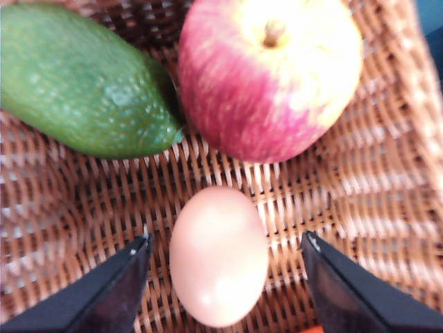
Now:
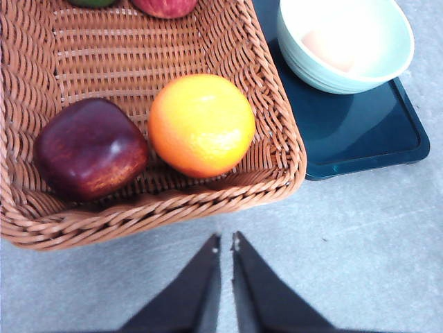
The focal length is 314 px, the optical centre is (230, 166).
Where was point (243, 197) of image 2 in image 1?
out of view
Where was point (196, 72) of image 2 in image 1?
hidden
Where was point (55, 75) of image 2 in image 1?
hidden
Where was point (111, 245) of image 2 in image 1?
out of view
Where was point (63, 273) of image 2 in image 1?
out of view
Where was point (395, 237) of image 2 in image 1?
out of view
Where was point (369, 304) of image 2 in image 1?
out of view
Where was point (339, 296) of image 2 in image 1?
out of view
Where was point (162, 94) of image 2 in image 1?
out of view
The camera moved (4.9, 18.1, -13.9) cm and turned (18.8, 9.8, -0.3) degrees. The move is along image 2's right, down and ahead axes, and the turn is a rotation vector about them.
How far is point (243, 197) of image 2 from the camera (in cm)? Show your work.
In image 1: out of view, so can't triangulate
Estimated depth ≈ 20.3 cm
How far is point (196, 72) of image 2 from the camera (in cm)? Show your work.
In image 1: hidden, so can't triangulate
Estimated depth ≈ 29.6 cm
